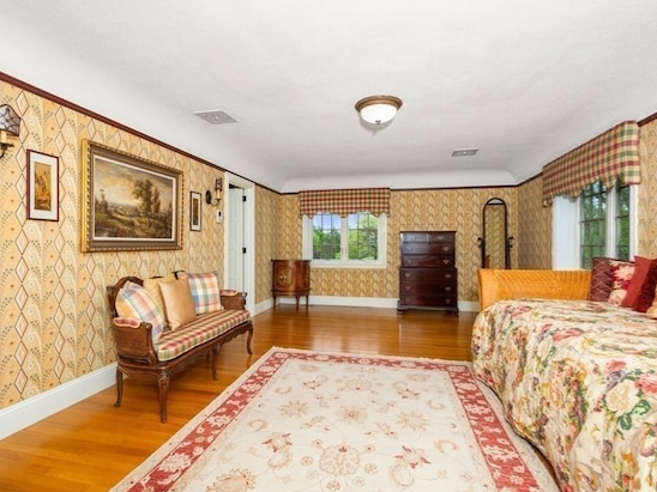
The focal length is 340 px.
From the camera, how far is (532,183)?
530cm

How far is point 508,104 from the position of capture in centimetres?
315

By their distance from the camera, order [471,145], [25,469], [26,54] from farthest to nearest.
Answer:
[471,145], [26,54], [25,469]

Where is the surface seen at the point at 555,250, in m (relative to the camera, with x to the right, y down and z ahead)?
(2.98, 0.06, 4.55)

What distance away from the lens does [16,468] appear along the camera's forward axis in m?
1.74

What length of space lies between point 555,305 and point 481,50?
1923 millimetres

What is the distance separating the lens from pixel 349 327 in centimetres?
484

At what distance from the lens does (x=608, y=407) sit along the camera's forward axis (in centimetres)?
131

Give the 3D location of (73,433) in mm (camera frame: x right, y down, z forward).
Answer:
(-1589, 1173, 2077)

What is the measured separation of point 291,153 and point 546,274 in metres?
3.39

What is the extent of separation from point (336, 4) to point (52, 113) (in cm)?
207

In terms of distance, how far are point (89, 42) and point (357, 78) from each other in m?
1.79

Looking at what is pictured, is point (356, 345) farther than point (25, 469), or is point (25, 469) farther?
point (356, 345)

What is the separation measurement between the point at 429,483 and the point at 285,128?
3.39m

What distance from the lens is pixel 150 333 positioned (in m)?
2.31

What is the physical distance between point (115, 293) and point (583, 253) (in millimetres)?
5093

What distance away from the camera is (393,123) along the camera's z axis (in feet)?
12.1

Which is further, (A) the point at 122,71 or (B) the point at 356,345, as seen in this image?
(B) the point at 356,345

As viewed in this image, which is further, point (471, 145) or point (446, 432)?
point (471, 145)

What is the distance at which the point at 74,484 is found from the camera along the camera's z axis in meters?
1.63

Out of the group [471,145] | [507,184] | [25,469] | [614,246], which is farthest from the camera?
[507,184]

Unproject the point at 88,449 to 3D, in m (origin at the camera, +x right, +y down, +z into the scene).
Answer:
(-1.38, 1.17, 1.91)

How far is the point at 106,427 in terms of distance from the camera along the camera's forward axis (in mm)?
2153
